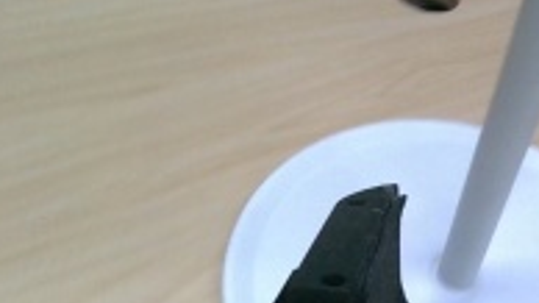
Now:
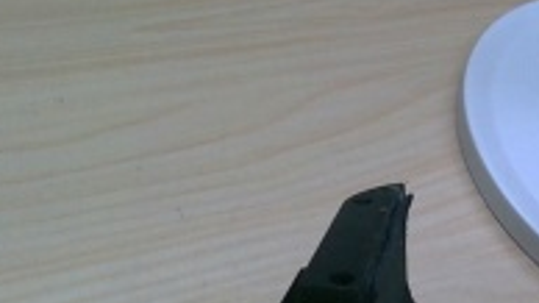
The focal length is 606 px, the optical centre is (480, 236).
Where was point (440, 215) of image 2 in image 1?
out of view
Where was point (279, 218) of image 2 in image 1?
out of view
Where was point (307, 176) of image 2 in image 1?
out of view
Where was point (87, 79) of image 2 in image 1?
out of view
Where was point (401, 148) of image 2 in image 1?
out of view
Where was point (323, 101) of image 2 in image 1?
out of view
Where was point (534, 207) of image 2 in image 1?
out of view
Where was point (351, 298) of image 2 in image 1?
on the gripper
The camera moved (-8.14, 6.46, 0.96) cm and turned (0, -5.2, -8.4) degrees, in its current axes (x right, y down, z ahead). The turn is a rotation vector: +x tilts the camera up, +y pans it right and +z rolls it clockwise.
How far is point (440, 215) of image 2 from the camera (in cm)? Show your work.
Same point in image 1: out of view, so can't triangulate
Depth by eye ≈ 23.4 cm
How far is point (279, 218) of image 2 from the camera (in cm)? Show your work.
Same point in image 1: out of view, so can't triangulate
Depth by eye ≈ 21.6 cm
